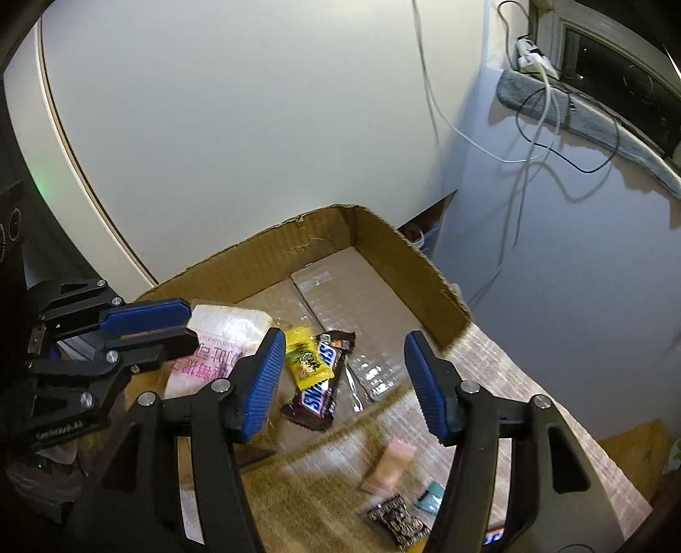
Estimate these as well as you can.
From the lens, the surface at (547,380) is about 22.3 inches away.
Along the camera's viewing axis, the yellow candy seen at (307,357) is 7.5 inches out.
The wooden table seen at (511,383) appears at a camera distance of 7.3 inches.
